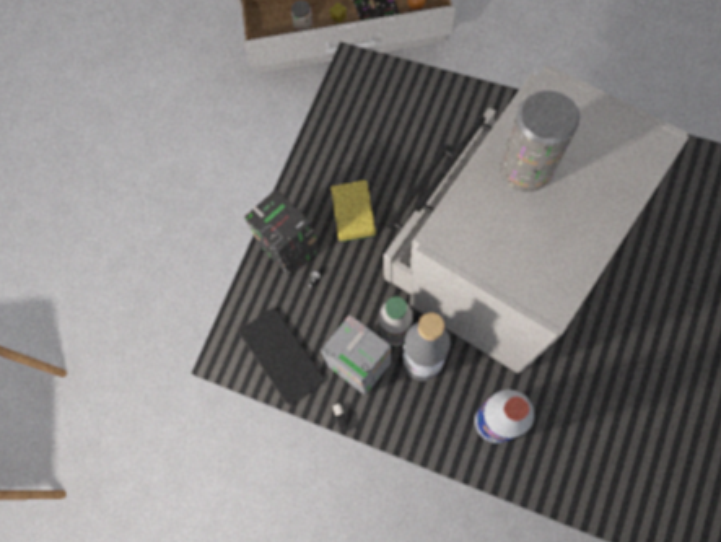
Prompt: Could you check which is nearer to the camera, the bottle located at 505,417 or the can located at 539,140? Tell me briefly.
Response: The can is nearer the lens.

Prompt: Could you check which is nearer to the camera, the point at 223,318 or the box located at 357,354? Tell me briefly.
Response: The box located at 357,354 is nearer the lens.

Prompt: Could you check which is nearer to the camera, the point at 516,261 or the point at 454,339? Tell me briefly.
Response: The point at 516,261 is nearer the lens.

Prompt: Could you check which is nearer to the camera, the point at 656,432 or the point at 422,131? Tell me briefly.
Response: The point at 656,432 is nearer the lens.

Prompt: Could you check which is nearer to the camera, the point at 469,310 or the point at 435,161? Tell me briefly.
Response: The point at 469,310 is nearer the lens.

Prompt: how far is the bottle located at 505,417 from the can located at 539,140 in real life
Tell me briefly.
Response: Just about 13.7in.

